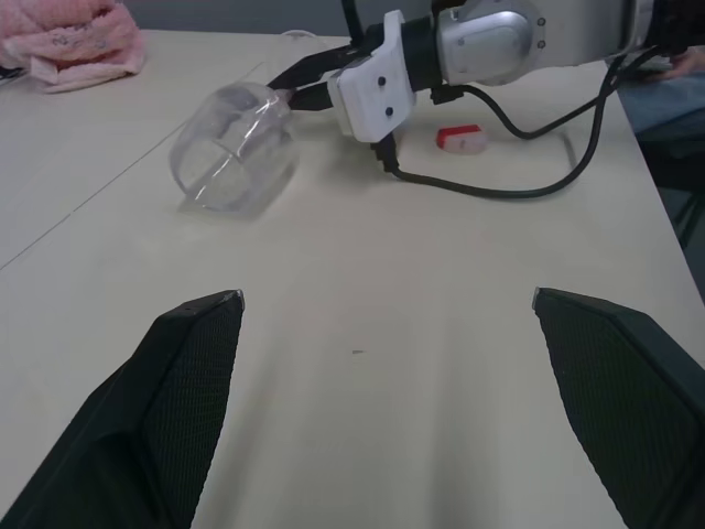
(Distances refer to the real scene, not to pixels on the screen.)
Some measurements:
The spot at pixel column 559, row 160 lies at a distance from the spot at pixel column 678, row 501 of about 0.307 m.
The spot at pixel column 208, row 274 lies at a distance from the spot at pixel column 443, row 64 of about 0.202 m.
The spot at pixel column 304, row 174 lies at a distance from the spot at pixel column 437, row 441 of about 0.218 m.
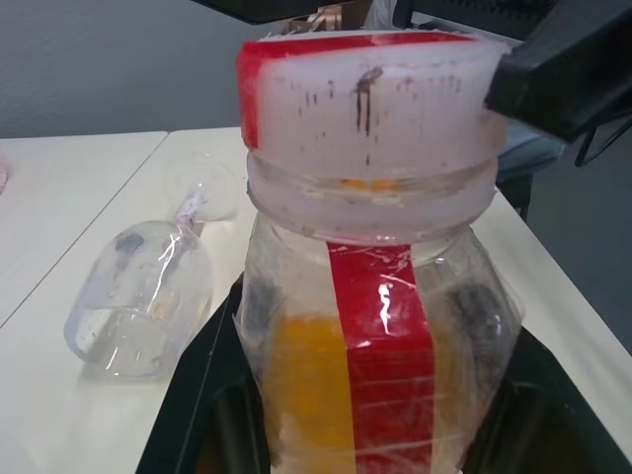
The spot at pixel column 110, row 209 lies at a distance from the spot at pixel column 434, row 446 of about 0.399 m.
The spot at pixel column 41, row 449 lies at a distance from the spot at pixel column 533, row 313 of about 0.292 m.
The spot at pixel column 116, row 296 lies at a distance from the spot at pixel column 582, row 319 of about 0.282 m.
